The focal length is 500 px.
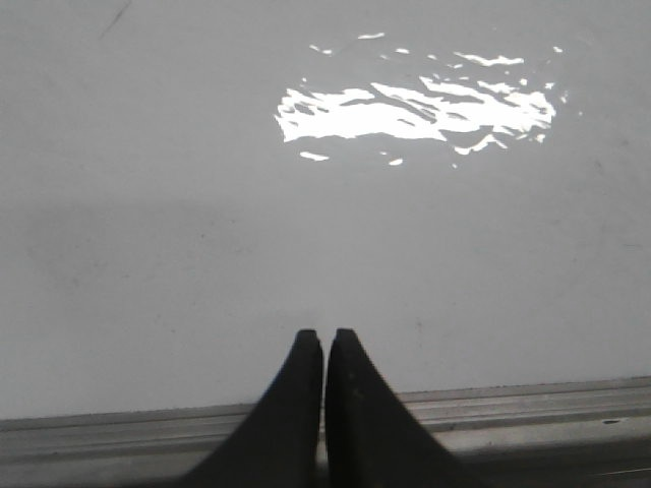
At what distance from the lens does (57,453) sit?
0.15 m

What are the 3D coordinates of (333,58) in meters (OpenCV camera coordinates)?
(0.003, -0.064, 0.193)

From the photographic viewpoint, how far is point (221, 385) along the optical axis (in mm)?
169

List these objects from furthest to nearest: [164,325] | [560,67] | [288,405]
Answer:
[560,67] > [164,325] > [288,405]

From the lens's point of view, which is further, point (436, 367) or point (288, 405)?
point (436, 367)

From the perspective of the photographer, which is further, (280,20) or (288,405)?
(280,20)

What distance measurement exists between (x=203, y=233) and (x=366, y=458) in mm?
127

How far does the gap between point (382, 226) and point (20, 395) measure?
0.436ft

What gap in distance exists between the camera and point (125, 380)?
16.6 centimetres

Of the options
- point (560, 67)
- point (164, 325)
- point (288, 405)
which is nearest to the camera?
point (288, 405)

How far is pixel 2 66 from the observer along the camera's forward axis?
181mm

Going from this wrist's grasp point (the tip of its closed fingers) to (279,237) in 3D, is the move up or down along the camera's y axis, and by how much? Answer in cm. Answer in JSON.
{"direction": "up", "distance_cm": 2.8}

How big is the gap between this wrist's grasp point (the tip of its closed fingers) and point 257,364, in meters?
0.06

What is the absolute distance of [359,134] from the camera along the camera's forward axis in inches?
7.48

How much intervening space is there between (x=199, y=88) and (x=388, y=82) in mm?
71

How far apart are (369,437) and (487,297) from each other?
127mm

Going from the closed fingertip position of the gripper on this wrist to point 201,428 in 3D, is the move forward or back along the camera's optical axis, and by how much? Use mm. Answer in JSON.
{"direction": "forward", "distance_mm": 41}

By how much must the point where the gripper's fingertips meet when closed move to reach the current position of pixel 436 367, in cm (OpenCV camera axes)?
(3.9, 1.7, 6.0)

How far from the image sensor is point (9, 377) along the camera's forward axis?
0.16 m

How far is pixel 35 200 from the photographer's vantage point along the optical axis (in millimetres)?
175

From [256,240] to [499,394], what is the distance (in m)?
0.10

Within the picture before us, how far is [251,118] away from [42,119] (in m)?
0.07

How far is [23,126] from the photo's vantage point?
178 mm

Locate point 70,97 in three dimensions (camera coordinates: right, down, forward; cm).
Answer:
(-9.2, -4.5, 18.2)

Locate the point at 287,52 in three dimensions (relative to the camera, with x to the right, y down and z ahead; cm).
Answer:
(-1.5, -6.5, 19.2)

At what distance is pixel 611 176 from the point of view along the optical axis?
0.642ft
